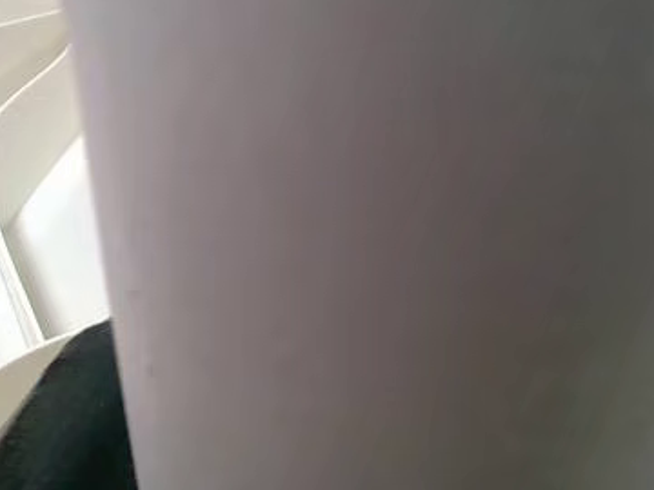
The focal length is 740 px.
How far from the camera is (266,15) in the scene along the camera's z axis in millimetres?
43

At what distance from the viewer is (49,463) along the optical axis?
61 mm

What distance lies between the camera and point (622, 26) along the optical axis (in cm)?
4.1

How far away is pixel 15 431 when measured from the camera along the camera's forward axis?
0.214 feet

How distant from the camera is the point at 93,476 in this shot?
2.43 inches
